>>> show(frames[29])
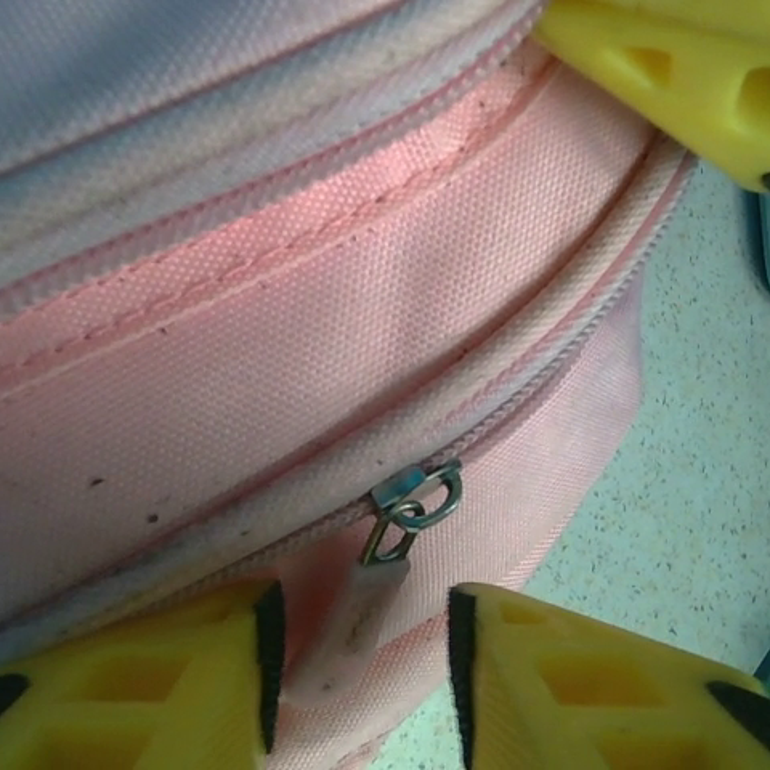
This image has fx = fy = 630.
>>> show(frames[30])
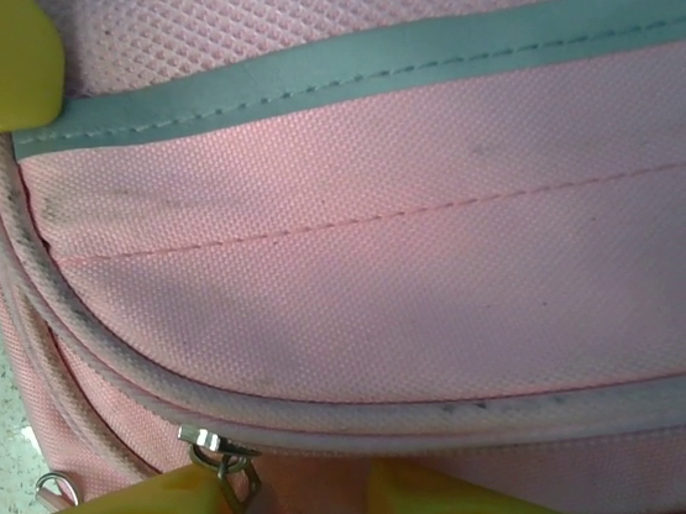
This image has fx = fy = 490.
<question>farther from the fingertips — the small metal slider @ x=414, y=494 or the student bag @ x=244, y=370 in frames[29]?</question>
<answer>the student bag</answer>
